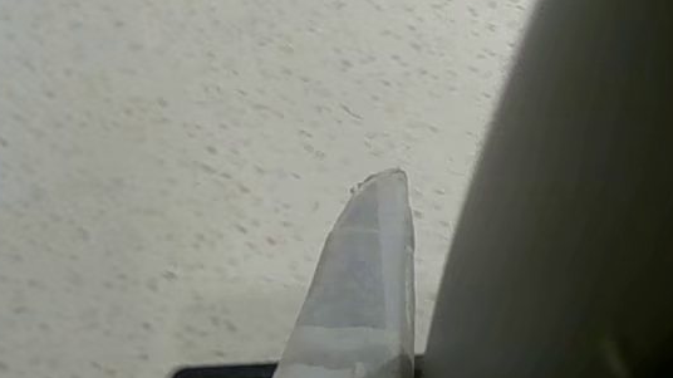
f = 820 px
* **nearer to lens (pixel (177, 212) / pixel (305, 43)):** pixel (177, 212)
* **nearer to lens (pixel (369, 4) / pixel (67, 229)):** pixel (67, 229)
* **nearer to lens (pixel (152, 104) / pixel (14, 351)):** pixel (14, 351)
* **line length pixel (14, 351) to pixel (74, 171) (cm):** 7.5
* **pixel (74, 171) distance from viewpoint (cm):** 32.1
